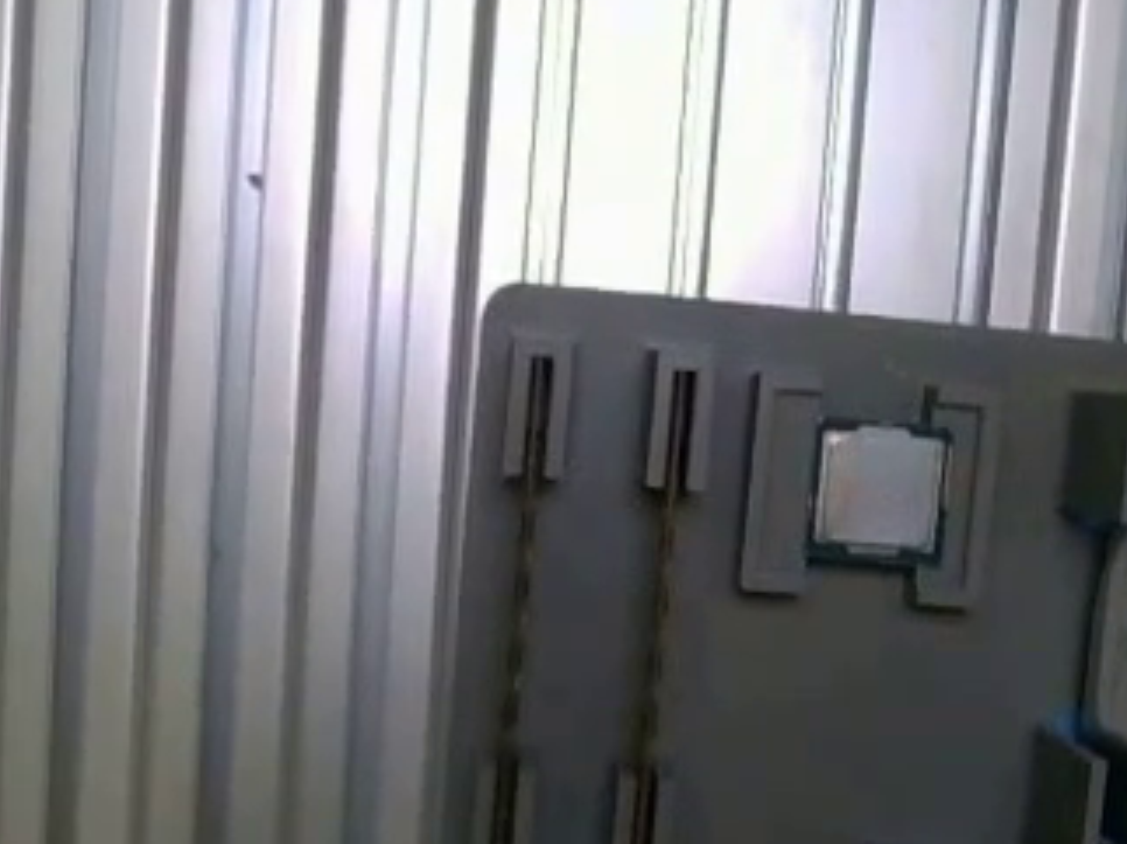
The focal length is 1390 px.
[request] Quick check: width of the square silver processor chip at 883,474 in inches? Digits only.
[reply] 1.3
